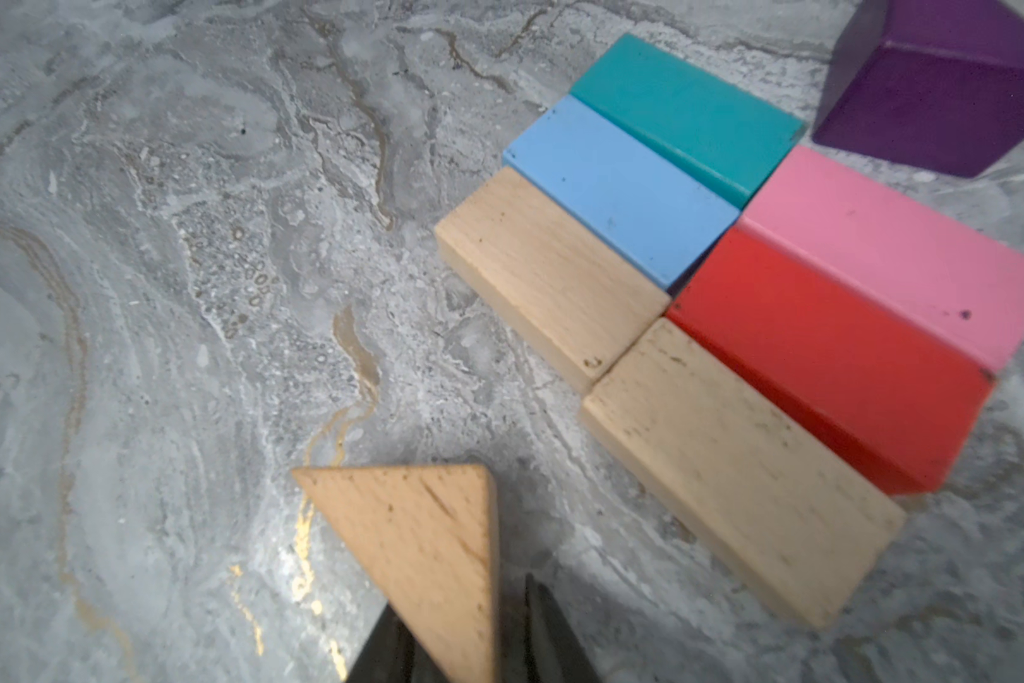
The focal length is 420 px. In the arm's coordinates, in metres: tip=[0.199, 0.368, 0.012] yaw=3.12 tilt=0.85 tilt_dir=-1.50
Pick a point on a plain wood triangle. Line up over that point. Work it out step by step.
Plain wood triangle: pixel (424, 558)
Spot straight below the gripper: (475, 612)
Gap right in the image ≈ -0.008 m
Gap up in the image ≈ 0.011 m
Image right, in the arm's axes = (cos(yaw), sin(yaw)) = (cos(3.12), sin(3.12)) = (-1.000, 0.022)
Image up, in the arm's axes = (-sin(yaw), cos(yaw)) = (-0.022, -1.000)
Move = gap right * image right + gap up * image up = -0.008 * (-1.000, 0.022) + 0.011 * (-0.022, -1.000) = (0.008, -0.011) m
Target = tip + move = (0.199, 0.368) + (0.008, -0.011) = (0.207, 0.357) m
Distance to move = sqrt(0.008^2 + (-0.011)^2) = 0.014 m
Lined up already (within 0.02 m)? 0.014 < 0.02, so yes
